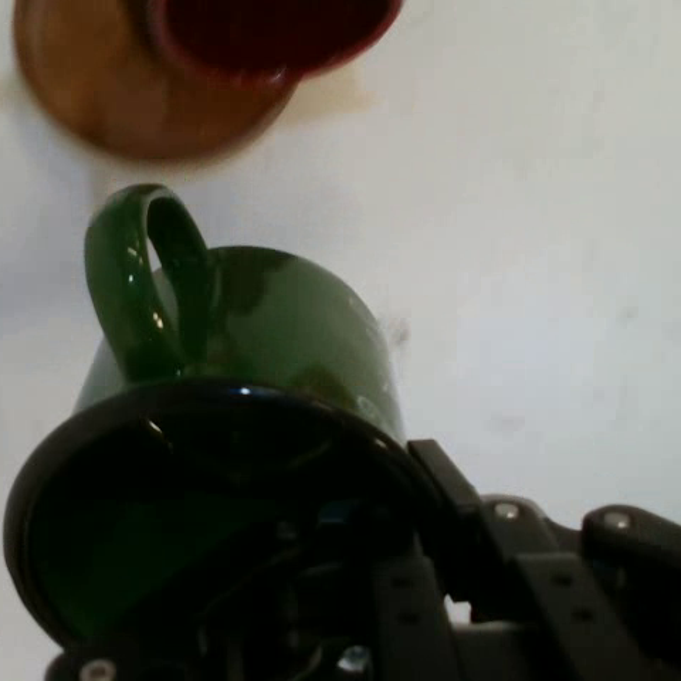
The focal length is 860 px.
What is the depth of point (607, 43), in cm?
40.1
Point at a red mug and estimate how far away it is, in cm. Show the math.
Location: (275, 31)
Endpoints: (156, 43), (372, 43)
Size in pixels = 372 - 156 = 216 px
Real size ~ 9.3 cm
Depth = focal length * real size / size in pixels = 860 * 9.3 / 216 = 37.0 cm
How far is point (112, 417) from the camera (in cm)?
13.7
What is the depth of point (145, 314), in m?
0.139
